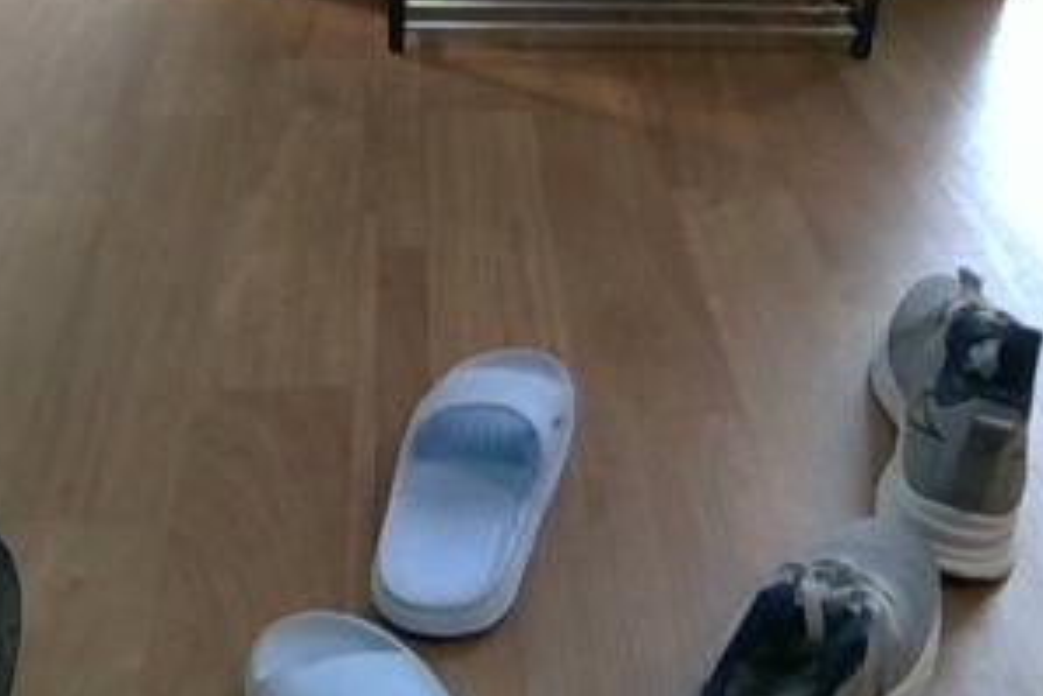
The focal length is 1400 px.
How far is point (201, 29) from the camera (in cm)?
146.5
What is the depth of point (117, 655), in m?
0.74
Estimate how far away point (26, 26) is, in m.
1.47
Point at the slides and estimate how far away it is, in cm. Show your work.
Pixel: (474, 491)
Edges: (396, 462), (543, 517)
Size in the image = √((543 − 396)² + (517 − 462)²) = 157 px
Physical size ≈ 9.3 cm
Distance = focal length × physical size ÷ size in the image = 1400 × 9.3 ÷ 157 = 82.9 cm
